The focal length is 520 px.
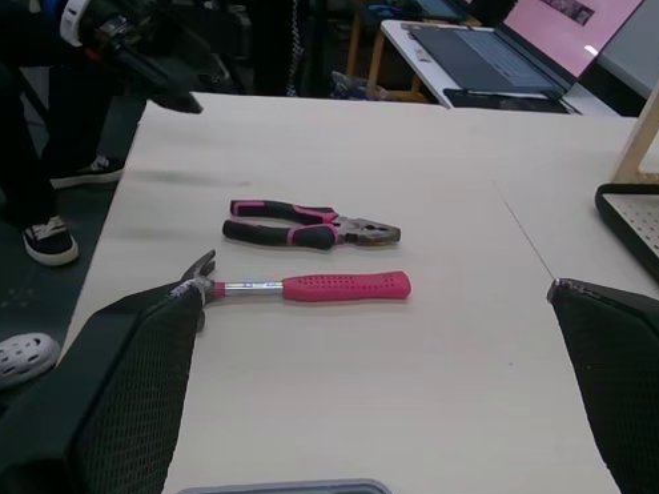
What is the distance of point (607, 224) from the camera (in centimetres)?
55.4

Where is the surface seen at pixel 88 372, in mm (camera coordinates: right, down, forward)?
(-30, 16, 65)

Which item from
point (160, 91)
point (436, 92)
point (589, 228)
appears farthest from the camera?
point (436, 92)

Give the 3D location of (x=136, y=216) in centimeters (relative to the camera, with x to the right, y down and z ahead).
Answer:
(-18.3, -2.9, 49.4)

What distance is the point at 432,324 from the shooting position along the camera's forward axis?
41.5 cm

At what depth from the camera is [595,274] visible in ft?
1.607

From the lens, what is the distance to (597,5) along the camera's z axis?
1177 millimetres

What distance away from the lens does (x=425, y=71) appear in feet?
3.869

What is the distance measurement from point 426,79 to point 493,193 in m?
0.638

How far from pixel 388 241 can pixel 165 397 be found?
0.410m

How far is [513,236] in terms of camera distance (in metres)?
0.524

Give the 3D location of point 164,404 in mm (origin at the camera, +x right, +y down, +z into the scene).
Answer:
(-26, 25, 83)

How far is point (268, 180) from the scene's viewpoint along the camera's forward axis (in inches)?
22.04

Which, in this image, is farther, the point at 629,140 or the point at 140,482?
the point at 629,140

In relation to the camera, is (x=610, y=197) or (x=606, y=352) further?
(x=610, y=197)

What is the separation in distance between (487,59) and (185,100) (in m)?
1.033

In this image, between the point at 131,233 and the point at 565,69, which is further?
the point at 565,69

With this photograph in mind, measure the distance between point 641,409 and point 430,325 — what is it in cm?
34.4

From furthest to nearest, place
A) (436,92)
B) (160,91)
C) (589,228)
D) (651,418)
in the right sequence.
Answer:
(436,92) → (589,228) → (160,91) → (651,418)

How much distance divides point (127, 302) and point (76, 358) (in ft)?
0.055

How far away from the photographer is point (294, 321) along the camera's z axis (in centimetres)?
40.4

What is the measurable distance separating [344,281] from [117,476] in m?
0.359

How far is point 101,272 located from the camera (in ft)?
1.413
